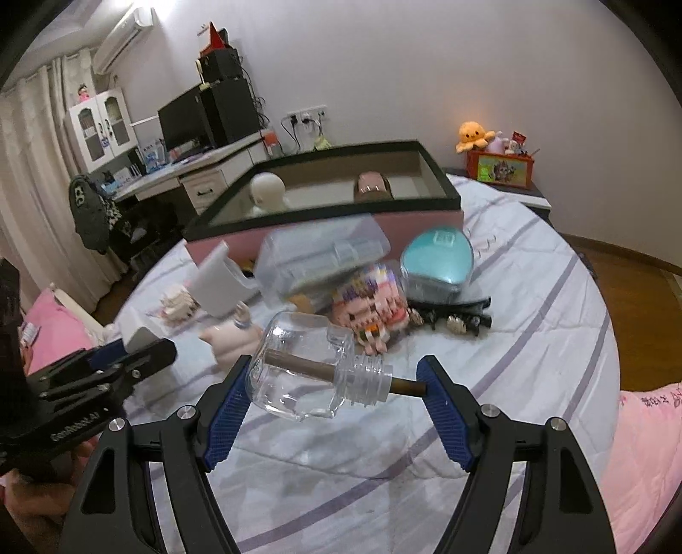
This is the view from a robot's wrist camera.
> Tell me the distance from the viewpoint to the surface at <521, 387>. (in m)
0.125
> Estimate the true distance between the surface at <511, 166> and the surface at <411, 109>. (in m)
0.572
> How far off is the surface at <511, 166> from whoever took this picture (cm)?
90.8
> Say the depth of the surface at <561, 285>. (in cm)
16.9
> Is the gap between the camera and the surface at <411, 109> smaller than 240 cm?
yes
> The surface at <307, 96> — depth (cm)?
115.8
